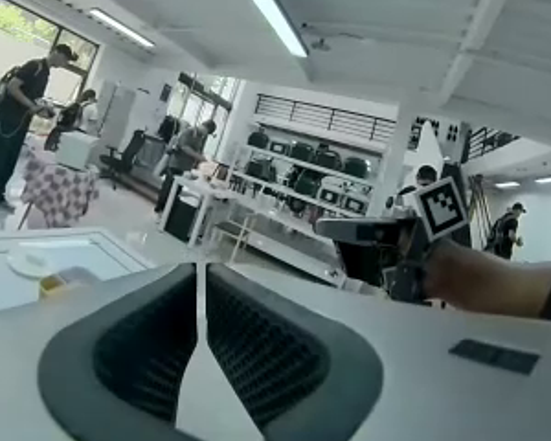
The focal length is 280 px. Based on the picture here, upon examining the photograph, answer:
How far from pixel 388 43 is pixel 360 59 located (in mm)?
735

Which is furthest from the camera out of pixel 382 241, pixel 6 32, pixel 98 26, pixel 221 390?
pixel 98 26

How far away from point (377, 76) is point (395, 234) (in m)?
4.41

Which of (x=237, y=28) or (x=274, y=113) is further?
(x=274, y=113)

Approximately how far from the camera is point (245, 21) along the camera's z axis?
3005 millimetres

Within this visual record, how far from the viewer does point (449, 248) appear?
360mm

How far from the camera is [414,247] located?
370mm

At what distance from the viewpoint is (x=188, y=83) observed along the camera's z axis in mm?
4761

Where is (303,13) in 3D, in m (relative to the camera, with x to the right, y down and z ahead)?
(0.446, -2.280, 2.630)

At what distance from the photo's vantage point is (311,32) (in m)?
2.95

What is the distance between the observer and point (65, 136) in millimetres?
1788

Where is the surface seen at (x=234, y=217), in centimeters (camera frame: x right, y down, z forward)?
(-64.4, -3.0, 446.4)

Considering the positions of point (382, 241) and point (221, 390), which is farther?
point (221, 390)

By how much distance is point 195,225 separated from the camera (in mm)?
3558

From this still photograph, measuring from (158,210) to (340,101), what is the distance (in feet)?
15.44

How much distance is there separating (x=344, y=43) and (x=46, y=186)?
12.226ft

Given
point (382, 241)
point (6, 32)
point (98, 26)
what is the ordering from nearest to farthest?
point (382, 241)
point (6, 32)
point (98, 26)

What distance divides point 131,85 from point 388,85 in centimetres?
485.8

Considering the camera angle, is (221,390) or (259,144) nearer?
(221,390)

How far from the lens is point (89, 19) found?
141.61 inches

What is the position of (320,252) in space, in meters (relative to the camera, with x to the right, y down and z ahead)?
(0.743, 0.538, 4.867)

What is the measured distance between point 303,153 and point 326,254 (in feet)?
5.78

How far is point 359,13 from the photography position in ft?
7.87
